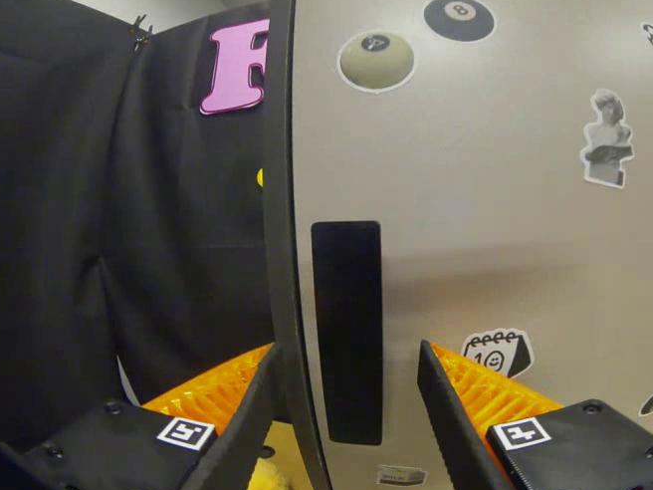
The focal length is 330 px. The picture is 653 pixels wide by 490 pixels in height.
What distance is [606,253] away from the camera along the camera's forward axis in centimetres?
12.5

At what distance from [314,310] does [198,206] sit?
58.1 cm

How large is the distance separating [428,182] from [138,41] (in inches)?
50.11

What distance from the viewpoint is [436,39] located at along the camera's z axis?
13.9cm

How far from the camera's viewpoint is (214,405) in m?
0.087

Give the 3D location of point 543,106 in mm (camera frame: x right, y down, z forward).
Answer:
(116, -83, 126)

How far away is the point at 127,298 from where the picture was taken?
0.669 meters

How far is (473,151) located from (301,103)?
0.104 meters

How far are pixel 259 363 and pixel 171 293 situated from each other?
2.082ft

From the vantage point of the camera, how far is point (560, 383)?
0.458 ft

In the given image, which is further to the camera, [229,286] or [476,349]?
[229,286]

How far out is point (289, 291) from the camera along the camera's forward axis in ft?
0.585

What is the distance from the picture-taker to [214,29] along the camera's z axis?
718 millimetres

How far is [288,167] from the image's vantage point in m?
0.175

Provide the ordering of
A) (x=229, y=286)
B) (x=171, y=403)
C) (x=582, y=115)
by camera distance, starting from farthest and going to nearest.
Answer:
(x=229, y=286) > (x=582, y=115) > (x=171, y=403)

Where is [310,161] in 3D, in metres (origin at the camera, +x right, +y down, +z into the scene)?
(-0.010, -0.053, 0.172)

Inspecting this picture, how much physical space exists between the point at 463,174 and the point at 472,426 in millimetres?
130

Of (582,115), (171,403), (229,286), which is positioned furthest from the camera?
(229,286)

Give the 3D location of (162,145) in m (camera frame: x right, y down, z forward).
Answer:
(-0.424, -0.272, 0.696)

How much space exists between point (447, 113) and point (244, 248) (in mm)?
559

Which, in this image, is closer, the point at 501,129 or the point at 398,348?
the point at 501,129

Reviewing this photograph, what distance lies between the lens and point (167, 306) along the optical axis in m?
0.663

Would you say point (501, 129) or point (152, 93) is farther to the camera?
point (152, 93)
